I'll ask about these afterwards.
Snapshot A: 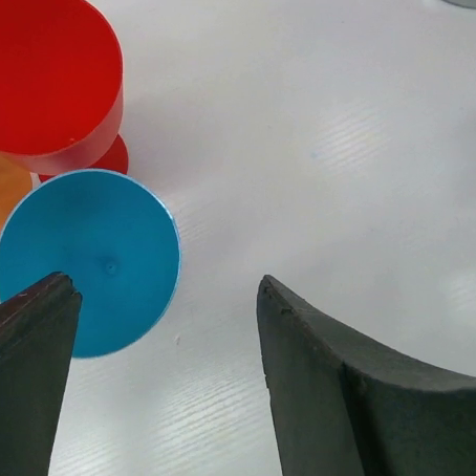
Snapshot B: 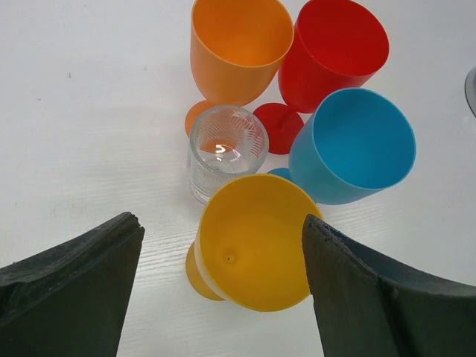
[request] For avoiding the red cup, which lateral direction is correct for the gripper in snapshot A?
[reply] right
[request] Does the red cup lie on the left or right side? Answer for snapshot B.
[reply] right
